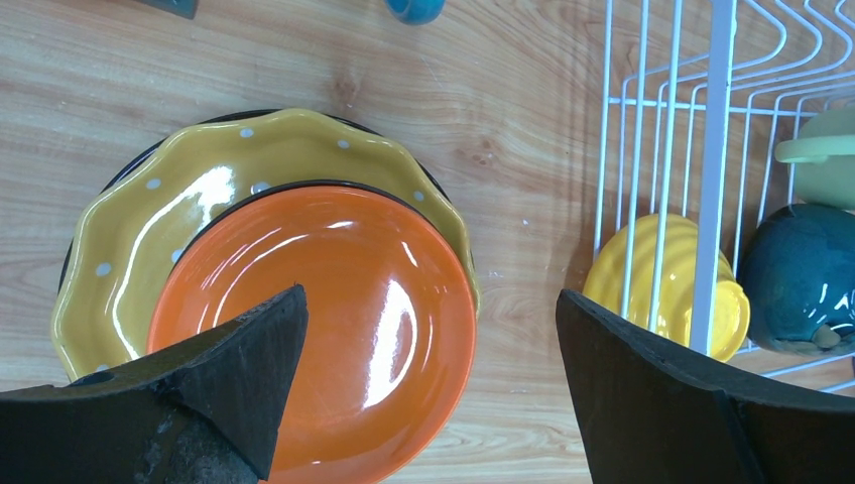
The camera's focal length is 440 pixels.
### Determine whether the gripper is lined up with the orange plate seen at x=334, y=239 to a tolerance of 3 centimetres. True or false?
false

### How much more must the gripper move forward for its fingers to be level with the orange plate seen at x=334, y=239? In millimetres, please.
Approximately 52 millimetres.

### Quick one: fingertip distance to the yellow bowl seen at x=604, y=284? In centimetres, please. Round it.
Around 16 centimetres to the yellow bowl seen at x=604, y=284.

